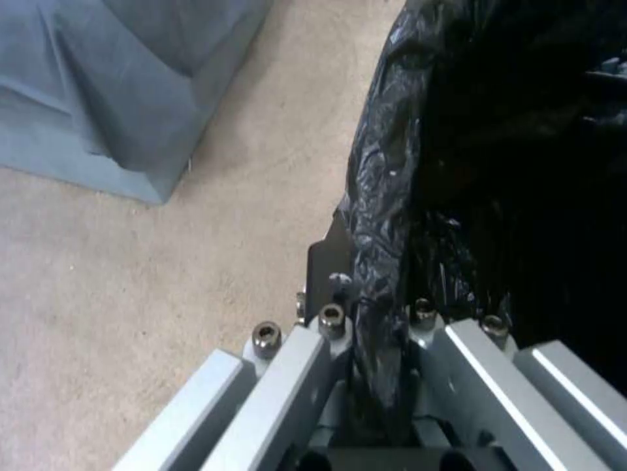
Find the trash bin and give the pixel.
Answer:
[522,164]

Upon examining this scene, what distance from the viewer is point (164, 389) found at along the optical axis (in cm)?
43.4

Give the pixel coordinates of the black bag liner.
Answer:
(385, 196)

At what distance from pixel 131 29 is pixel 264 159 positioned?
0.259m

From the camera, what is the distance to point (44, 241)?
578 mm

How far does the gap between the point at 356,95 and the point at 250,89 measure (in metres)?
0.230

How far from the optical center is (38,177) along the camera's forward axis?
2.147 ft

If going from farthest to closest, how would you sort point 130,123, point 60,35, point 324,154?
point 324,154 > point 130,123 > point 60,35

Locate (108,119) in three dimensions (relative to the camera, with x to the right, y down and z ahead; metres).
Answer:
(-0.262, -0.118, 0.406)

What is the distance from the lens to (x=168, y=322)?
1.566ft

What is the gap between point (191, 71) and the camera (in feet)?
1.633

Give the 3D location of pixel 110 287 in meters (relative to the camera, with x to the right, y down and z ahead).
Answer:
(-0.330, 0.055, 0.517)

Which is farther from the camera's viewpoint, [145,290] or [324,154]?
[324,154]

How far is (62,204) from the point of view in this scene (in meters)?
0.614

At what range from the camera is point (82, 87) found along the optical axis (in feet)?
1.233

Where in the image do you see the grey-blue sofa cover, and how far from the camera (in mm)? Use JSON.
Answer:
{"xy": [117, 85], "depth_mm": 391}

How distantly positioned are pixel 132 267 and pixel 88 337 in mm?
99

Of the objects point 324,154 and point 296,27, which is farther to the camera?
point 296,27

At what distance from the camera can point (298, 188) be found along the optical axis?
1.817ft

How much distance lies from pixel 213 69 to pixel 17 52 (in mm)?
275
